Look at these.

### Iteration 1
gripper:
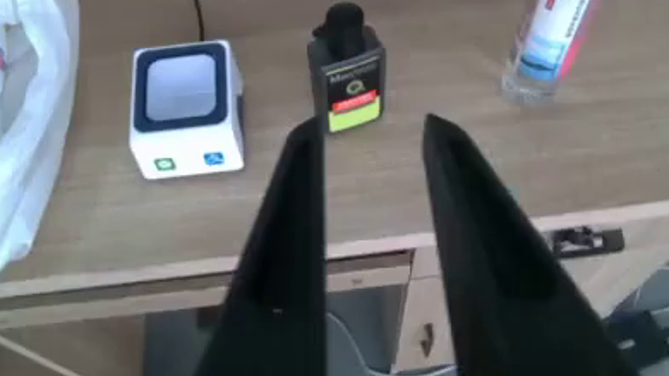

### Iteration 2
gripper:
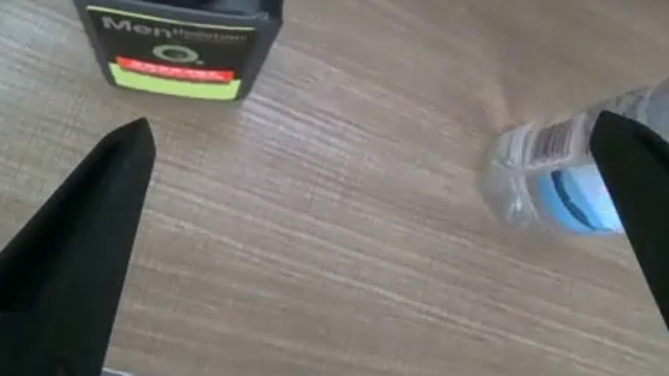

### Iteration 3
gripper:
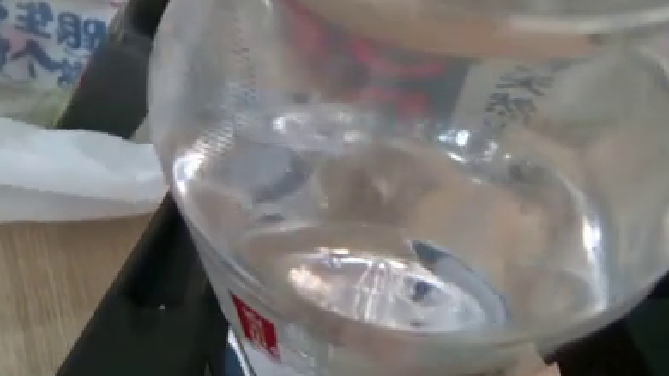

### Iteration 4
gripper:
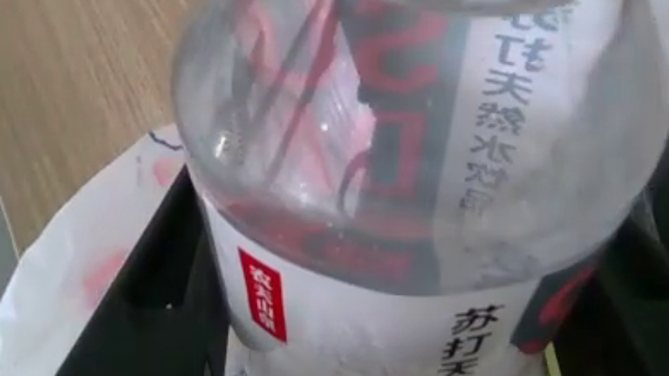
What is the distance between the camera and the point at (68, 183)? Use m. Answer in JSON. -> {"estimate_m": 0.277}
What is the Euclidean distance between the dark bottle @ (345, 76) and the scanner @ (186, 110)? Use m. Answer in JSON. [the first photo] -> {"estimate_m": 0.147}
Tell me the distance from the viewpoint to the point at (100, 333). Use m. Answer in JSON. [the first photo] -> {"estimate_m": 1.017}
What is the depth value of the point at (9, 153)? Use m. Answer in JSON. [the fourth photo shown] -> {"estimate_m": 0.285}
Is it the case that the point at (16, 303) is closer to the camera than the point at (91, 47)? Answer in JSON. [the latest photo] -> {"estimate": true}
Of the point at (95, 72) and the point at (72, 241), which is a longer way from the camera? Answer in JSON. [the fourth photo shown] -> {"estimate": "point at (95, 72)"}
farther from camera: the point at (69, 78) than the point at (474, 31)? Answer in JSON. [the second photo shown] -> {"estimate": false}
